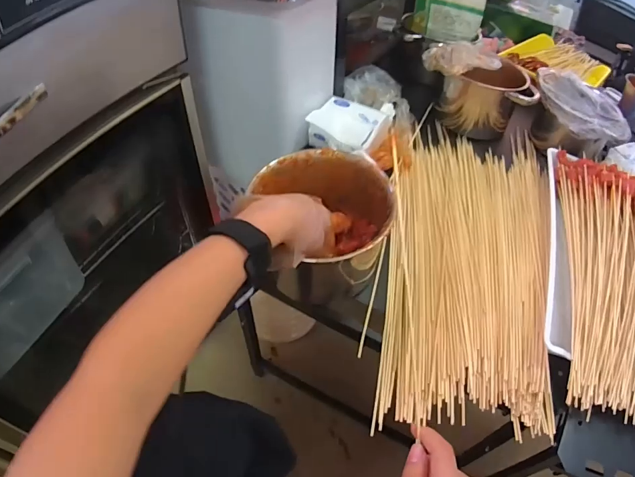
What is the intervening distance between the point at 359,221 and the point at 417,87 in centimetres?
51.5

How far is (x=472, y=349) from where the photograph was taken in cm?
42.2

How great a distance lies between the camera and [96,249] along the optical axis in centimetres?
65.8

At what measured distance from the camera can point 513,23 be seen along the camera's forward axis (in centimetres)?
99.8

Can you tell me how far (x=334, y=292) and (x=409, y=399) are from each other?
15.6 centimetres

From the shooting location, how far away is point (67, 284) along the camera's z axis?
1.745ft

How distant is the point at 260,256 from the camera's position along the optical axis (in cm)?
32.4

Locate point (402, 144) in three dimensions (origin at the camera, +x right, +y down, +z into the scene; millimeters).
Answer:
(134, -148, 632)

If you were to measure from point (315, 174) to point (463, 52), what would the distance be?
349mm

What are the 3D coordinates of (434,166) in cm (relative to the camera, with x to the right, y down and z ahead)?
(18.2, -11.2, 61.6)

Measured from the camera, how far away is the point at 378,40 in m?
0.86

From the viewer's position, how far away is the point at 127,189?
690mm

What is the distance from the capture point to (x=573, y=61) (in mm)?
896

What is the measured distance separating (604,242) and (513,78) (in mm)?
439

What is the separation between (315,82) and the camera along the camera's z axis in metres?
0.62

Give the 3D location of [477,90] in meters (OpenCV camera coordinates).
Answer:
(0.271, -0.251, 0.631)

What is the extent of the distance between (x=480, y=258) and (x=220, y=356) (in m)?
0.64
